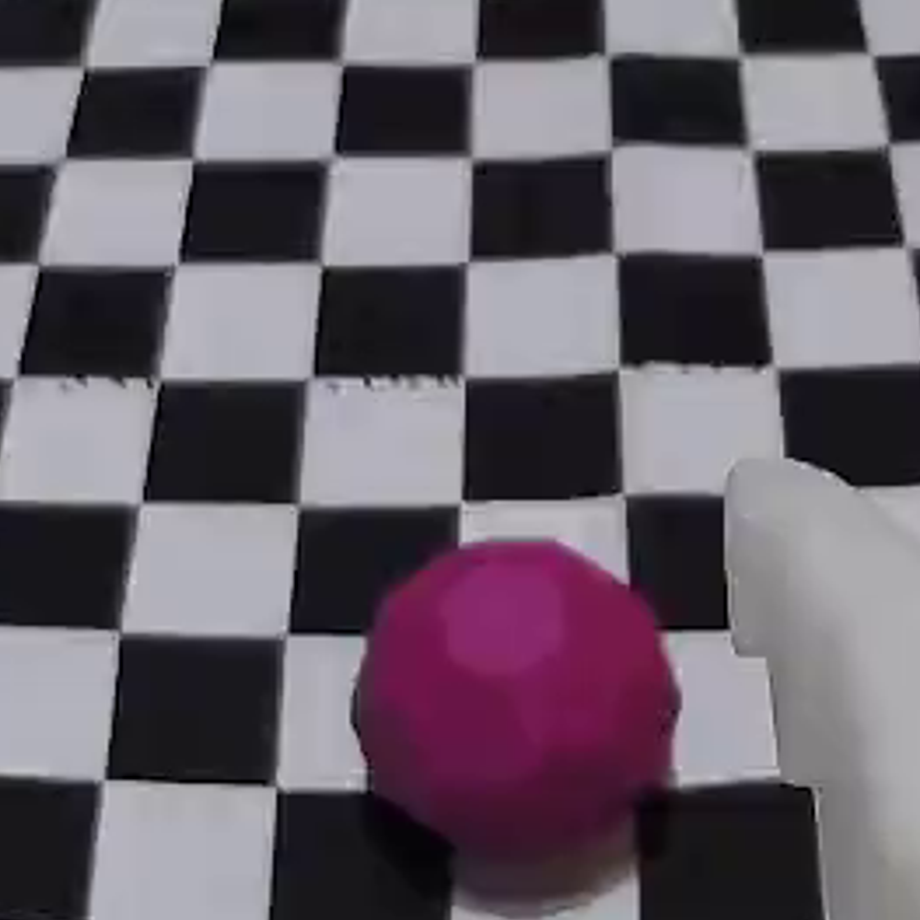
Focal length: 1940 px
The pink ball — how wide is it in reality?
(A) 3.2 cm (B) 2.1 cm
(A)

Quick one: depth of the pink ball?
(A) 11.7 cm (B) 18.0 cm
(B)

